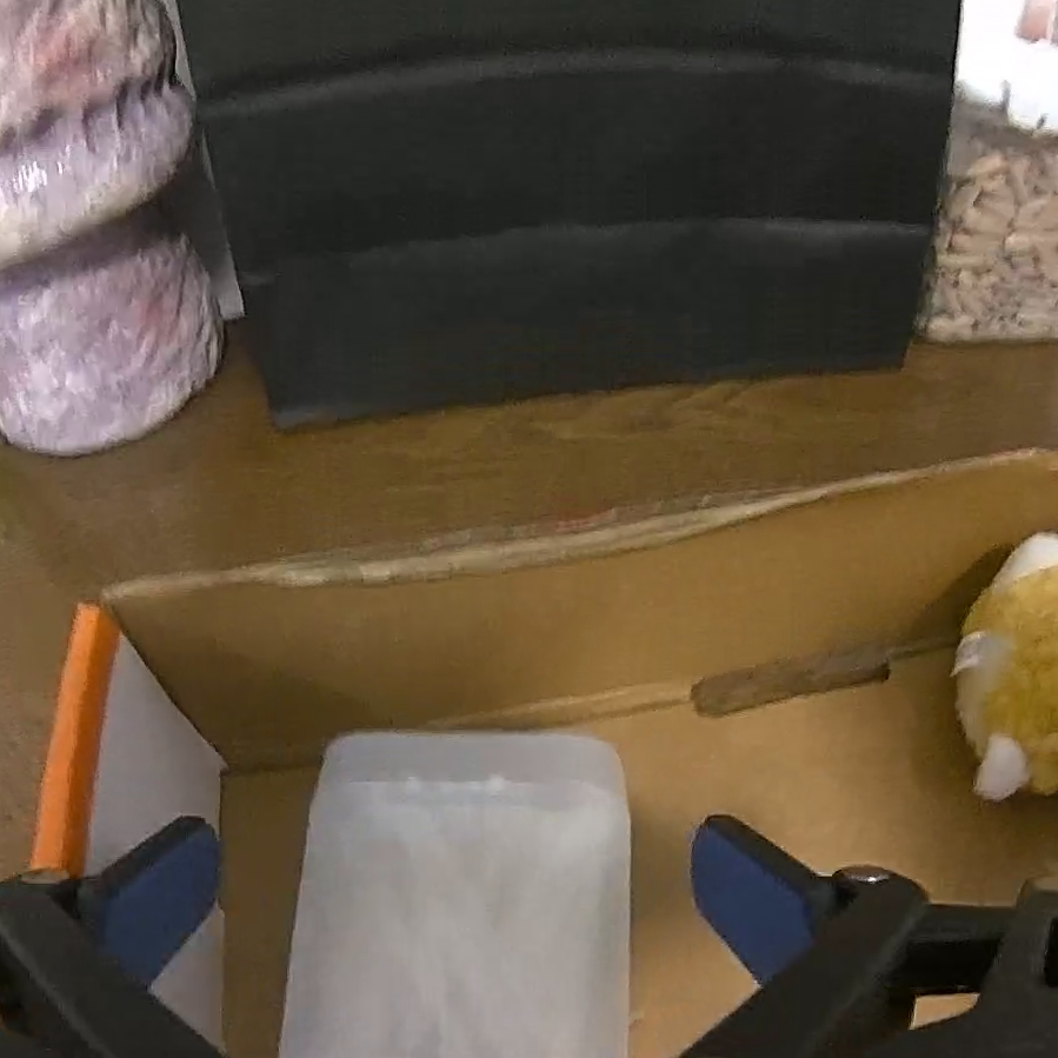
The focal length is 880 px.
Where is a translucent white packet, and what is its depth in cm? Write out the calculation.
Position in the image: (466, 885)
Endpoints: (297, 898), (630, 903)
Apparent size = √((630 - 297)² + (903 - 898)²) = 333 px
Actual size ≈ 6.5 cm
Distance = focal length × actual size / apparent size = 880 × 6.5 / 333 = 17.2 cm
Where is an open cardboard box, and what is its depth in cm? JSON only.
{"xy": [466, 556], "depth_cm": 18.3}
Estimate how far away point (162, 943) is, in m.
0.123
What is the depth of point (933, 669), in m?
0.224
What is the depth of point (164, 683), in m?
0.199
